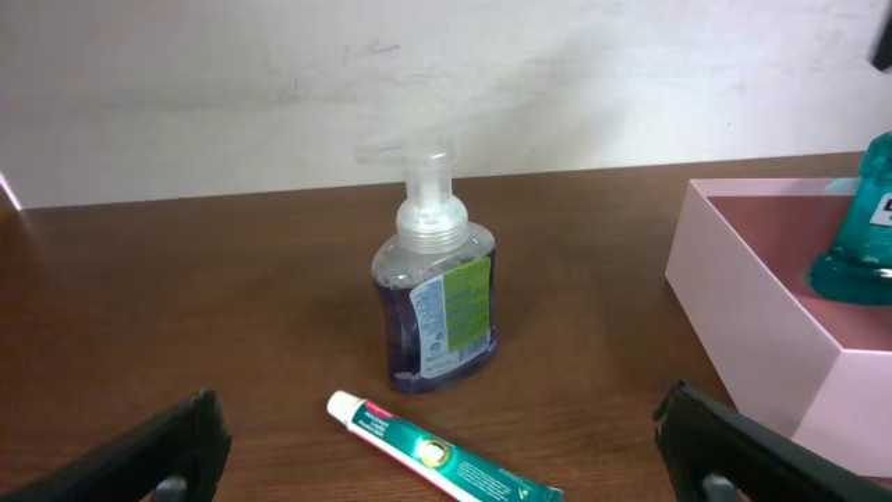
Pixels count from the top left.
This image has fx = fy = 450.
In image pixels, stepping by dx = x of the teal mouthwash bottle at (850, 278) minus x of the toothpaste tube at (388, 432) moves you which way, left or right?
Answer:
right
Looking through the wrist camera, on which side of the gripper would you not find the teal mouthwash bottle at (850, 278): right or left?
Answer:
left
